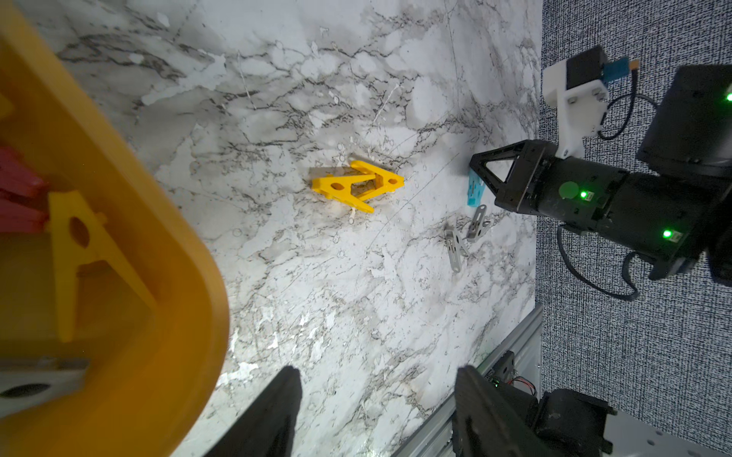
> Give me the range from the camera to the spot at pixel 186,27. A rough figure will do.
Roughly 13cm.
> Give me the range from the camera to the spot at pixel 239,173. A rough figure will do.
Roughly 15cm.
> Give me the range from the camera to the spot at pixel 152,107. A rough figure will do.
Roughly 12cm.
> Give me the range from the camera to the spot at pixel 443,193. A rough figure will do.
Roughly 29cm.
> Give me the range from the camera to the spot at pixel 178,363. A rough figure will do.
Roughly 10cm.
> Give me the range from the camera to the spot at pixel 196,156. A rough figure will do.
Roughly 13cm.
